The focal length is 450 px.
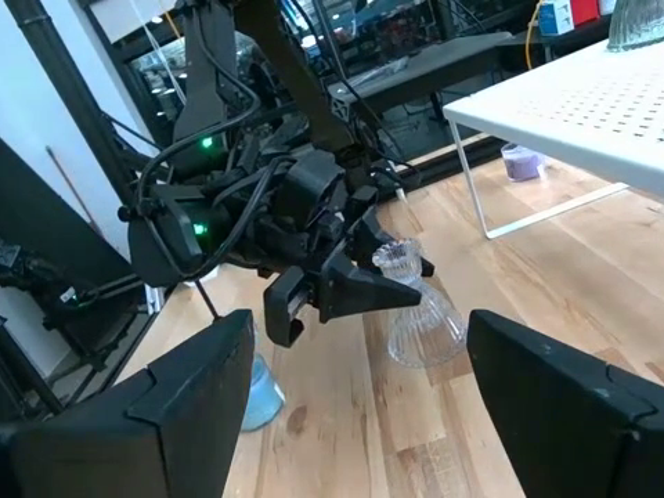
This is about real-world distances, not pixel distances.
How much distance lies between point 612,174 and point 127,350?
24.55 inches

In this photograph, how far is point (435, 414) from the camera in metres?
0.314

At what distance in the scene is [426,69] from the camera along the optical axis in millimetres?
1020

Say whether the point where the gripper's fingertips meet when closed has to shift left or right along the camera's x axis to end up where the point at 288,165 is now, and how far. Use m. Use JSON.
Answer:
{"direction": "left", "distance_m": 0.043}

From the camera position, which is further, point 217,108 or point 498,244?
point 498,244

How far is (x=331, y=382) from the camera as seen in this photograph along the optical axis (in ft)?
1.274

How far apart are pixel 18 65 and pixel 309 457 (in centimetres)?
318.1

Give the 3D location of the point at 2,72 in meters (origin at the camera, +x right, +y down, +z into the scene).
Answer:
(-1.908, -1.020, 2.548)

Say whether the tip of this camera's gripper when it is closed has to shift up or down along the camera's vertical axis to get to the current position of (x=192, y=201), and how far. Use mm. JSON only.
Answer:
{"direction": "up", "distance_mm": 55}

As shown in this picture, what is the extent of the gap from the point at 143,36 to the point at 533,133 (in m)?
3.233

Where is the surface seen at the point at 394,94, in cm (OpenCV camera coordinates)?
(14.3, -35.1, 102.3)

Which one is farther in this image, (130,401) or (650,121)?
(650,121)

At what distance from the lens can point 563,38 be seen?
2.055 metres

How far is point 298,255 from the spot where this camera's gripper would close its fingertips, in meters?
0.233

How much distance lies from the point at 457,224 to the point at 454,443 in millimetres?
334

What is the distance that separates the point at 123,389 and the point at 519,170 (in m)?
0.636

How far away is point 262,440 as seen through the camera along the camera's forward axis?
35.5 cm

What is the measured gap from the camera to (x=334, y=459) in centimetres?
31.1

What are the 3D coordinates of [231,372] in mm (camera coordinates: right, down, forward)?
(-19, 24, 86)

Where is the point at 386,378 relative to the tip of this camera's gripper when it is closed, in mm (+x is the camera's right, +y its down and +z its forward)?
(35, 87, 257)

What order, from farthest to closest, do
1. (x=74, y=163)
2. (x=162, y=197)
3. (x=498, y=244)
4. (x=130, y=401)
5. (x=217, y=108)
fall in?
(x=74, y=163) → (x=498, y=244) → (x=217, y=108) → (x=162, y=197) → (x=130, y=401)

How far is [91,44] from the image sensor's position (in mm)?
2858

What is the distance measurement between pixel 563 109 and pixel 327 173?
0.168 meters

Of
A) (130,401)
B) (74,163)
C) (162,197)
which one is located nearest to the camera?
(130,401)

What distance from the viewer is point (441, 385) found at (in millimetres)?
335

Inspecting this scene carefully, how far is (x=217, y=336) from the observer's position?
88 mm

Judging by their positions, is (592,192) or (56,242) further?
(56,242)
